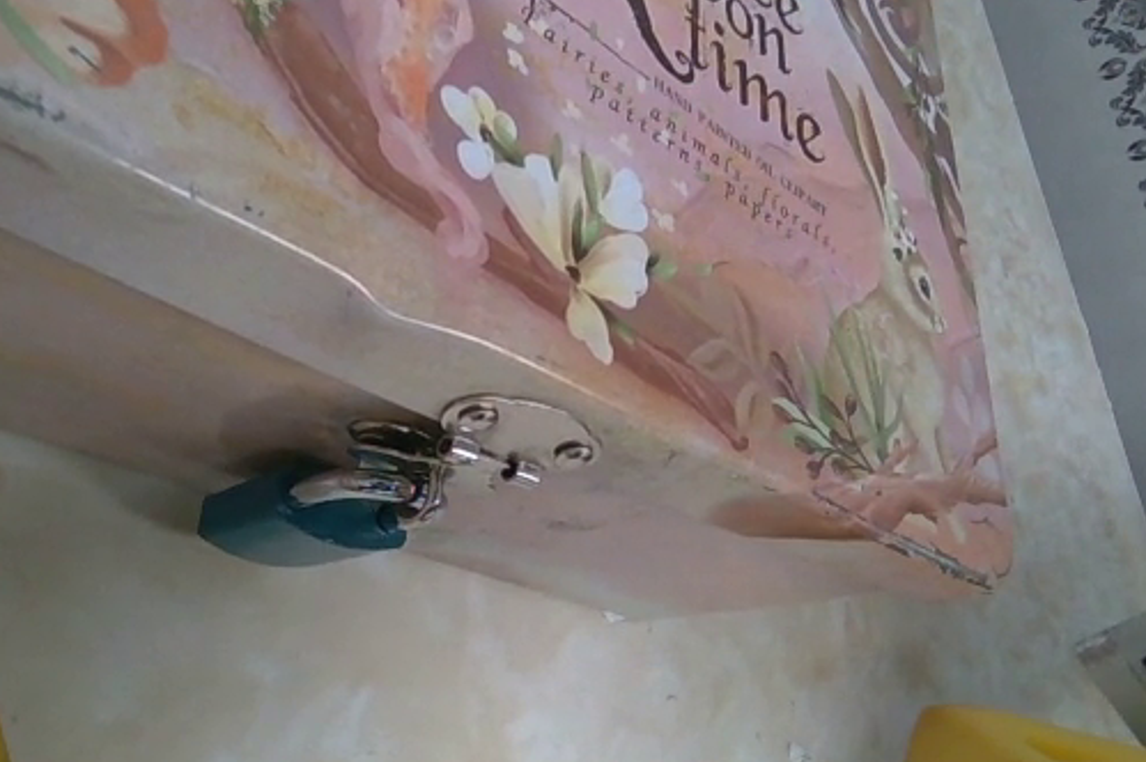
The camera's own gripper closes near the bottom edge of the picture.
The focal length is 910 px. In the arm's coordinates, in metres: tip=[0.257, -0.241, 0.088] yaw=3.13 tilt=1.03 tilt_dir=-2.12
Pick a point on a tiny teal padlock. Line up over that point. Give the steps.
Tiny teal padlock: pixel (302, 515)
Going straight down, the gripper lands at: (155, 752)
Error right in the picture ≈ 0.001 m
Error up in the picture ≈ 0.033 m
Picture right, in the arm's axes = (cos(yaw), sin(yaw)) = (cos(3.13), sin(3.13)) = (-1.000, 0.012)
Picture up, in the arm's axes = (-sin(yaw), cos(yaw)) = (-0.012, -1.000)
Move = error right * picture right + error up * picture up = 0.001 * (-1.000, 0.012) + 0.033 * (-0.012, -1.000) = (-0.001, -0.033) m
New position = tip + move = (0.257, -0.241) + (-0.001, -0.033) = (0.256, -0.274) m
Length of the move = sqrt((-0.001)^2 + (-0.033)^2) = 0.033 m
Lined up before the move (within 0.02 m)? 0.033 >= 0.02, so no
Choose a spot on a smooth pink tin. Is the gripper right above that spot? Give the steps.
Smooth pink tin: pixel (692, 228)
Going straight down, the gripper lands at: (155, 752)
Error right in the picture ≈ 0.033 m
Error up in the picture ≈ 0.072 m
Picture right, in the arm's axes = (cos(yaw), sin(yaw)) = (cos(3.13), sin(3.13)) = (-1.000, 0.012)
Picture up, in the arm's axes = (-sin(yaw), cos(yaw)) = (-0.012, -1.000)
Move = error right * picture right + error up * picture up = 0.033 * (-1.000, 0.012) + 0.072 * (-0.012, -1.000) = (-0.034, -0.072) m
New position = tip + move = (0.257, -0.241) + (-0.034, -0.072) = (0.223, -0.313) m
Length of the move = sqrt((-0.034)^2 + (-0.072)^2) = 0.080 m
Lined up (within 0.02 m)? 0.080 >= 0.02, so no
